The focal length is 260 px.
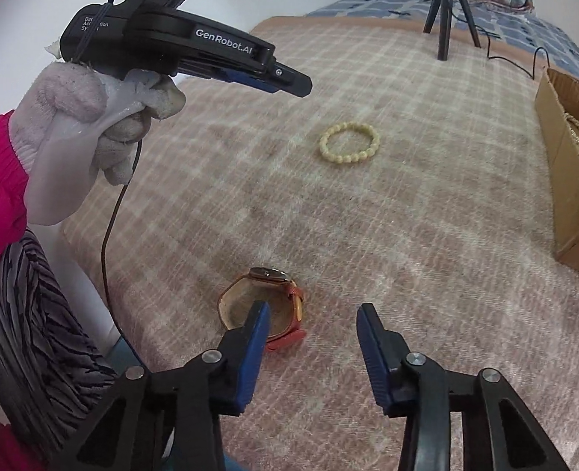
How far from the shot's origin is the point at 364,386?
0.14 meters

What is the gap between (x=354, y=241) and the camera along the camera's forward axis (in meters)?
0.19

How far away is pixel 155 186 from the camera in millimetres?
304

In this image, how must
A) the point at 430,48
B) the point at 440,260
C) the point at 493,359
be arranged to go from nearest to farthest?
1. the point at 493,359
2. the point at 440,260
3. the point at 430,48

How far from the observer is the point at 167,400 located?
0.07 meters

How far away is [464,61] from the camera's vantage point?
0.909 ft

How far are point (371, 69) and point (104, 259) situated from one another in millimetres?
436

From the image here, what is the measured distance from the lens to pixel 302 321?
0.17 metres

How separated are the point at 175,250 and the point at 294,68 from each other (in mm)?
321

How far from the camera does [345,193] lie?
0.694 ft

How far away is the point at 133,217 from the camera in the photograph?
0.29 metres

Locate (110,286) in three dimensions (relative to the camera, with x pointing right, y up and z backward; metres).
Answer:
(-0.204, -0.056, -0.245)

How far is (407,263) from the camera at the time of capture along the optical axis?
0.557 feet

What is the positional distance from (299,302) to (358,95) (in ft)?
0.82

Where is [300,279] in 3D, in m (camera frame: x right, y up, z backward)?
(0.008, -0.032, -0.189)

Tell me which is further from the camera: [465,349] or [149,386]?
[465,349]

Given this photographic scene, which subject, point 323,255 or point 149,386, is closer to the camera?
point 149,386

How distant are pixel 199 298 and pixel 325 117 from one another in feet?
0.73

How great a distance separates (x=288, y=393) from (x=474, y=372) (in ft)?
0.40

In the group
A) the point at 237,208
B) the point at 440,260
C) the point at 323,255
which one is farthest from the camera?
the point at 237,208

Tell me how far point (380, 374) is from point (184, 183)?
0.28 metres

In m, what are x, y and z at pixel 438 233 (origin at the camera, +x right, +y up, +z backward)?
(0.110, 0.002, -0.172)

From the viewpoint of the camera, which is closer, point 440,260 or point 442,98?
point 440,260
